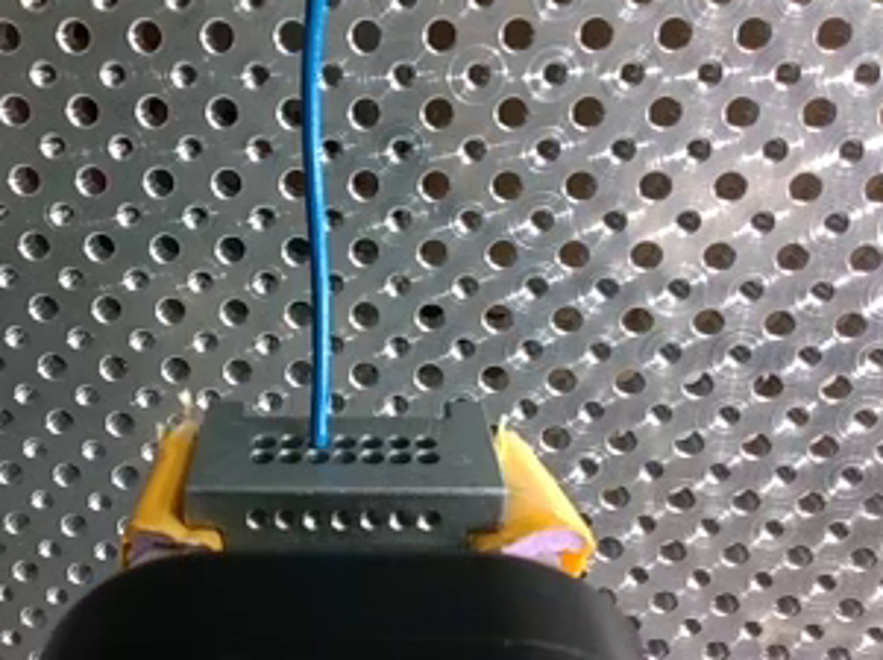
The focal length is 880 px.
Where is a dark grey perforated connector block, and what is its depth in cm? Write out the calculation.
Position in the image: (403, 488)
Opposite edges: (192, 475), (500, 479)
Size in pixels = sqrt((500 - 192)^2 + (479 - 475)^2) = 308 px
Real size: about 4.0 cm
Depth = focal length * real size / size in pixels = 880 * 4.0 / 308 = 11.4 cm
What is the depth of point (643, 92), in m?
0.24
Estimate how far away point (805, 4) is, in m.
0.23
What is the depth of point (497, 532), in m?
0.11
